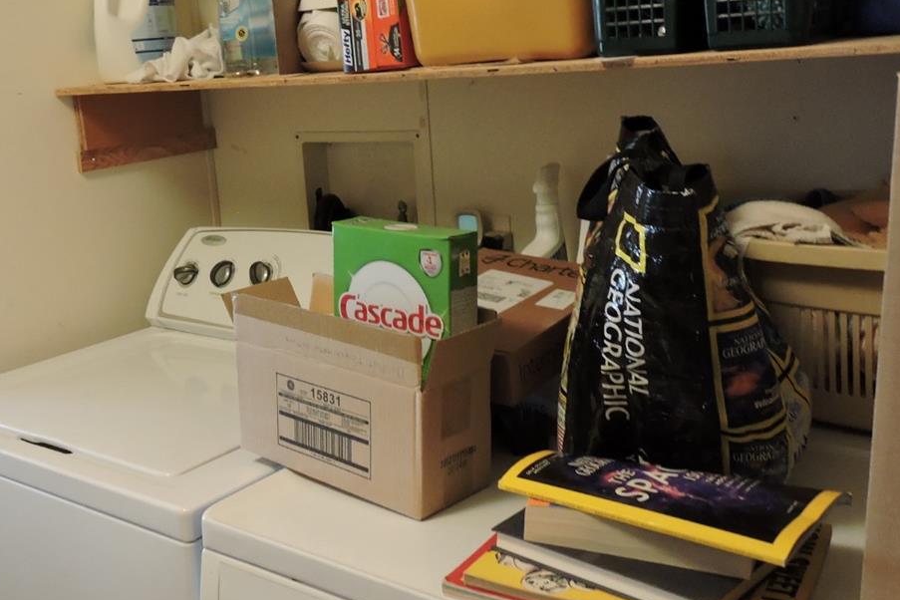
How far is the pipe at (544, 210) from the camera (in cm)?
158.6
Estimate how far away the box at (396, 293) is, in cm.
116.7
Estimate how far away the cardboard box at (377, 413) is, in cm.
120.1
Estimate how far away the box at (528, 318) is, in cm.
134.9
